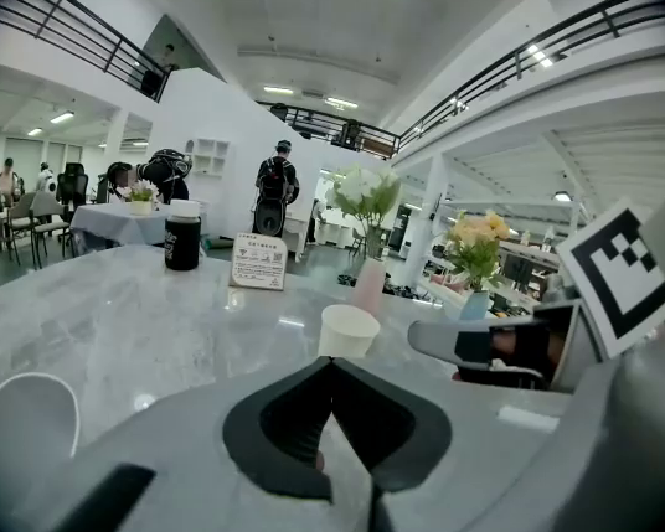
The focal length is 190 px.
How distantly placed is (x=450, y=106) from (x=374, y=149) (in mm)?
2458

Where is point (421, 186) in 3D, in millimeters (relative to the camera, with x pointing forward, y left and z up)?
(4658, -2430, 2180)

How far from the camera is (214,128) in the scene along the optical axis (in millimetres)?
2671

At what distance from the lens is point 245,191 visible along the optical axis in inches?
122.41

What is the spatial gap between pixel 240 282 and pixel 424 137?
3.896m

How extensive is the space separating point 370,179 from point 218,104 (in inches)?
169.49

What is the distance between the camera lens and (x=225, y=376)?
172 mm

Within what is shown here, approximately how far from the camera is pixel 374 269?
14.31 inches

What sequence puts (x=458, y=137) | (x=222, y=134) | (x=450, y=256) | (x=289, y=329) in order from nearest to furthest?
1. (x=289, y=329)
2. (x=450, y=256)
3. (x=458, y=137)
4. (x=222, y=134)

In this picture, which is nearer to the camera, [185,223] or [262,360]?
[262,360]

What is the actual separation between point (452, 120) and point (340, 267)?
3157 millimetres

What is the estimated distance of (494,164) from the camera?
8.019 ft

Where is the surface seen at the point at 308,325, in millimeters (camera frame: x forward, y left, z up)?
(316, 42, -103)

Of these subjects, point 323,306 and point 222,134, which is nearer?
point 323,306

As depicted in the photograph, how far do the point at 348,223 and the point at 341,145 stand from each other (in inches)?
87.07

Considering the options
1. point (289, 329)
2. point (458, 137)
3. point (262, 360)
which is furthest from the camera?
point (458, 137)

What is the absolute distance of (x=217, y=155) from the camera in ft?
9.179

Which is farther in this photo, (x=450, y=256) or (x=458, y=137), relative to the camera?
(x=458, y=137)

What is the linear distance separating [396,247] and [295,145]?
3845 mm

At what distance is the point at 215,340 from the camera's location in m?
0.218

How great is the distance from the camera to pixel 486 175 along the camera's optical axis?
9.727 feet

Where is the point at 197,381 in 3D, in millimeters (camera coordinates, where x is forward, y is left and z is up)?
(153, 140, -121)

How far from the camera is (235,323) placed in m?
0.267
